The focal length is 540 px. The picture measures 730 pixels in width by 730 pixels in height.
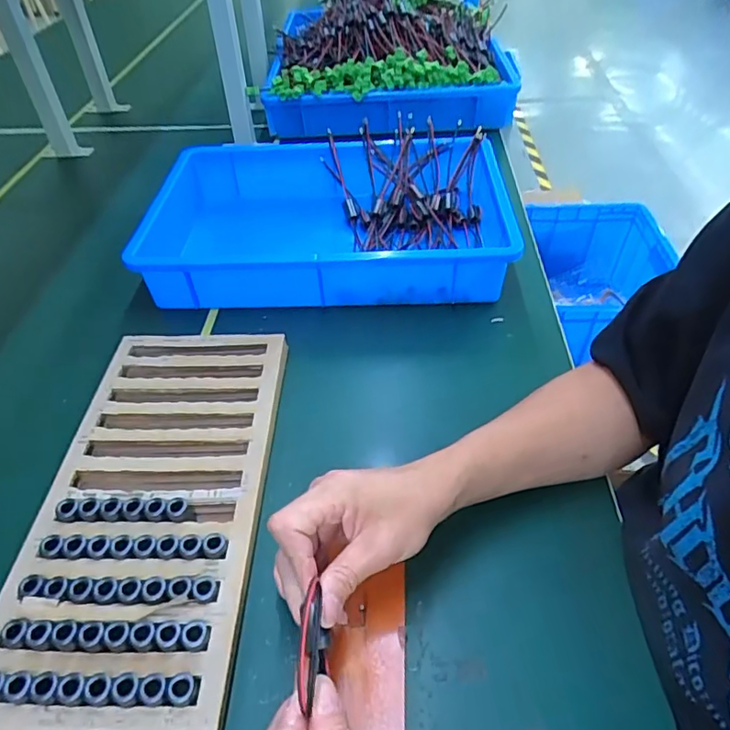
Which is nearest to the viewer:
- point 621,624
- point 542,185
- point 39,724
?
point 39,724

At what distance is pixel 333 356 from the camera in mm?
578

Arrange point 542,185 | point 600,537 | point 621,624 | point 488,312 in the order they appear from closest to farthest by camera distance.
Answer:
1. point 621,624
2. point 600,537
3. point 488,312
4. point 542,185

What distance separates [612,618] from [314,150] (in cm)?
64.0

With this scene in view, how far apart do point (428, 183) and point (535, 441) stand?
1.555 feet

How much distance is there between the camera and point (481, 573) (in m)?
0.41

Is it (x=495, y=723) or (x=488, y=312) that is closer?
(x=495, y=723)

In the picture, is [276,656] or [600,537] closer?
[276,656]

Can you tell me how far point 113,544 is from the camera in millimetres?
399

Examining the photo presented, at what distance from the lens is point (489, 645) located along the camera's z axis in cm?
37.8

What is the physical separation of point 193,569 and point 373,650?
141mm

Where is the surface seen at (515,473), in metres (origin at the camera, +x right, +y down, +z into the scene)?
(0.113, 0.082, 0.411)

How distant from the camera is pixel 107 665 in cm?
35.2

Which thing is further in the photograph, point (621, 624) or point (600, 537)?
point (600, 537)

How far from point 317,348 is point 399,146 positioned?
13.66 inches

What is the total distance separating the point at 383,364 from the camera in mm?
589

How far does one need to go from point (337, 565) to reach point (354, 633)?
7.0 cm

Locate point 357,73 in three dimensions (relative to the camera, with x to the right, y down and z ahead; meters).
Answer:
(-0.012, -0.466, 0.877)

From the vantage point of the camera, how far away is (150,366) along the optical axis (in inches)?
21.25

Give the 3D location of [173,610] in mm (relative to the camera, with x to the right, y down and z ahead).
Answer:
(-132, 168, 367)

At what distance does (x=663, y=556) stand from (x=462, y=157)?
0.58 m

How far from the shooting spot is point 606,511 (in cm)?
43.2

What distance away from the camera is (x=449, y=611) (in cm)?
39.1
